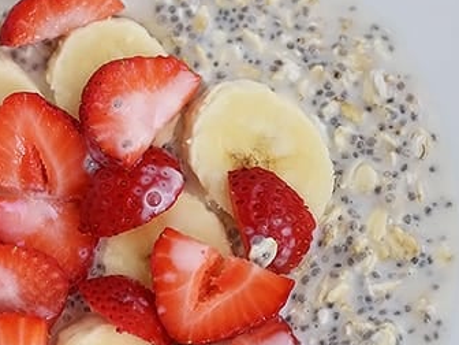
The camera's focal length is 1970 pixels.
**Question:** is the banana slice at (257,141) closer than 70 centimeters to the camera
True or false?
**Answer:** True.

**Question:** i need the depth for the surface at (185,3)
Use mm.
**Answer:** About 444 millimeters.

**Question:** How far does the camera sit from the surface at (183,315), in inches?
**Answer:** About 16.1 inches.

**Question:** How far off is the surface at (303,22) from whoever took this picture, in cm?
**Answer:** About 44.3 centimeters.

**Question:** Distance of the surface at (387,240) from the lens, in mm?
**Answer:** About 424 millimeters.

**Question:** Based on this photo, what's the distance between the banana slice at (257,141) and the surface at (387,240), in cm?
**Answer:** About 3.5 centimeters.

